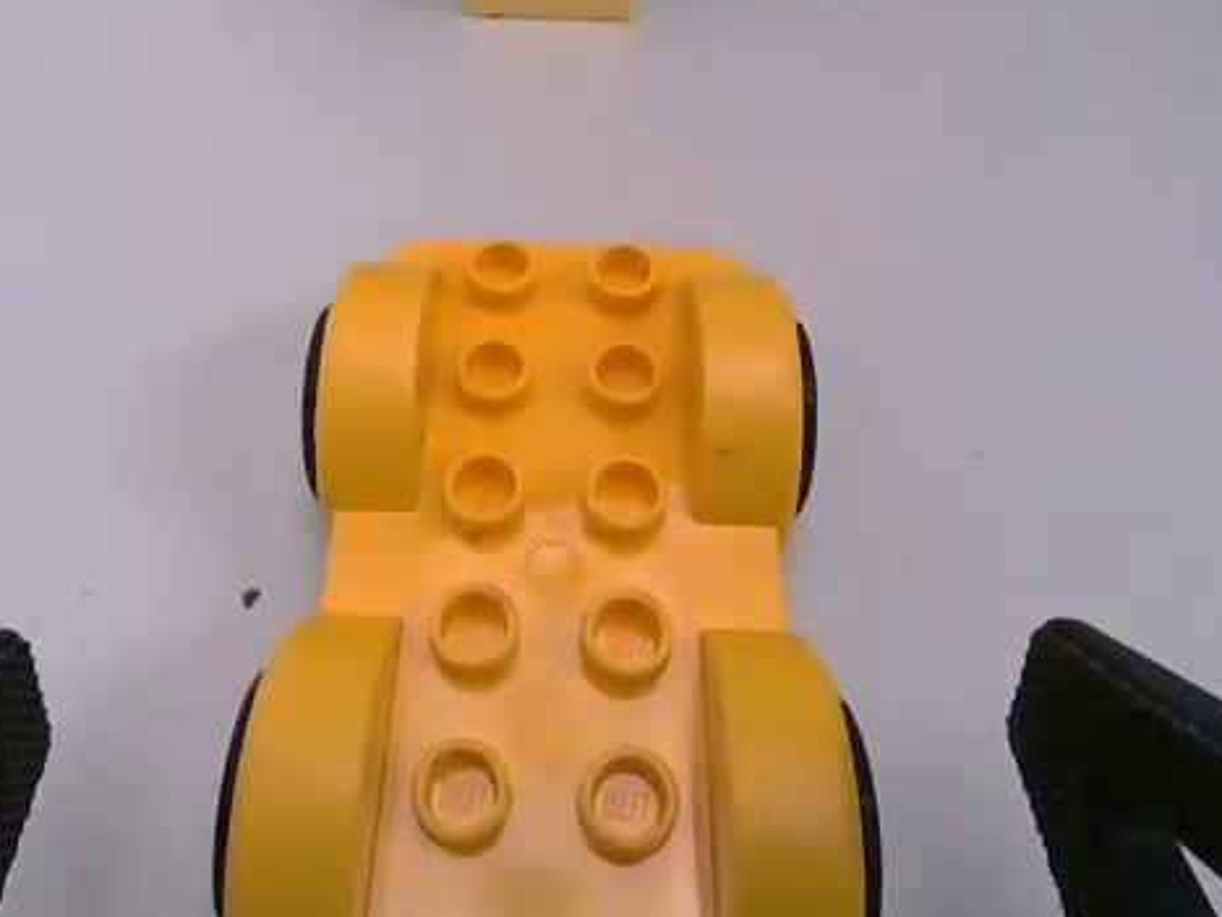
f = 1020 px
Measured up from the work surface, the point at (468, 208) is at 0 inches.
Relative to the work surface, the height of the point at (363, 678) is 1 inch.
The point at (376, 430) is 1 inch above the work surface.
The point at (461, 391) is 1 inch above the work surface.
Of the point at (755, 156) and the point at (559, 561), the point at (559, 561) is higher.
